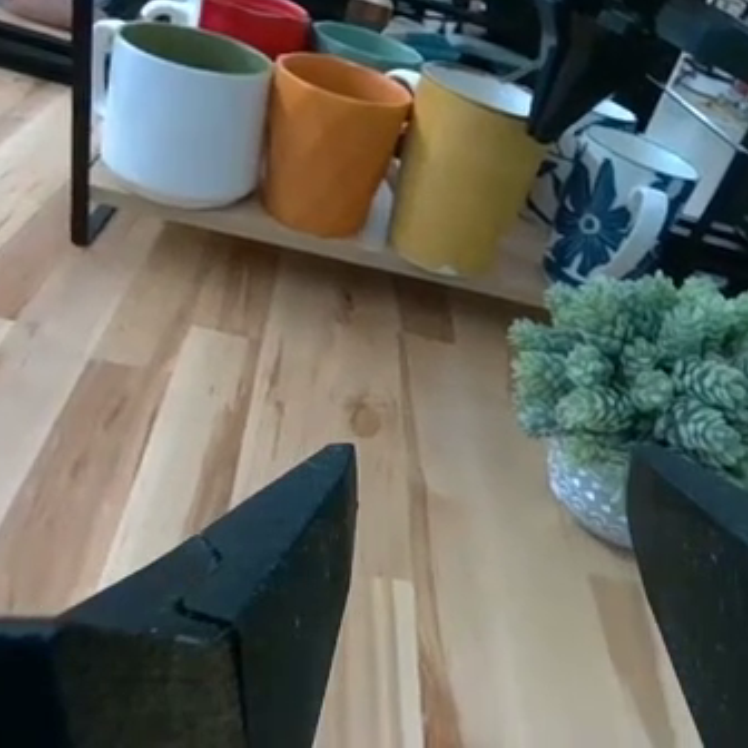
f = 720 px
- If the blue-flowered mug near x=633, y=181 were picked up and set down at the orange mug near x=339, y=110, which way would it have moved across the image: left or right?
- left
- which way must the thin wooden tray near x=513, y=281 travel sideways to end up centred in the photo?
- left
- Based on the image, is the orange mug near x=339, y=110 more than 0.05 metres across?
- yes
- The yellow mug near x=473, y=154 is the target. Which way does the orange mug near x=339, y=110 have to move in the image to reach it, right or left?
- right
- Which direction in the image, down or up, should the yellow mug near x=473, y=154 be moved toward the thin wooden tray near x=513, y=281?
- down
